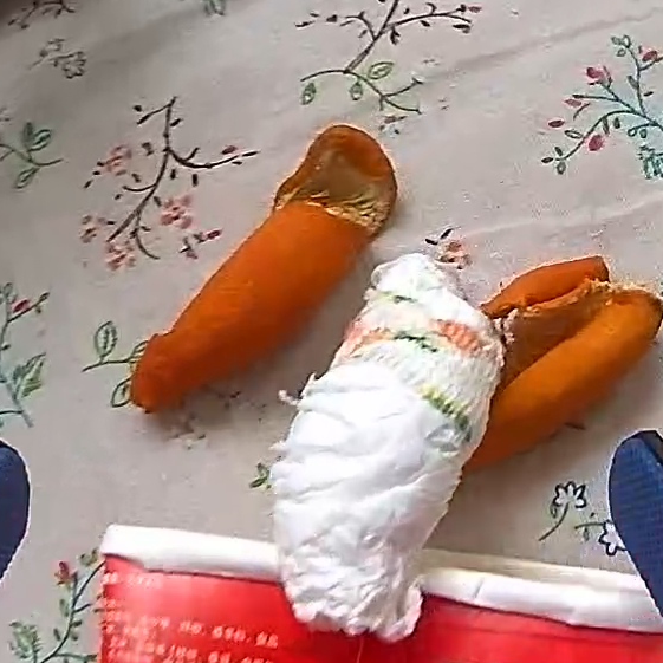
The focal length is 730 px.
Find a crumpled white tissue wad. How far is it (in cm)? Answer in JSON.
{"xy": [385, 462], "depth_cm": 12.3}
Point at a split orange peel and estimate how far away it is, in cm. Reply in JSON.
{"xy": [570, 345], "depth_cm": 15.7}
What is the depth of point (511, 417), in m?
0.153
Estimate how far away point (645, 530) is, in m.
0.097
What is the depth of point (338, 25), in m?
0.221
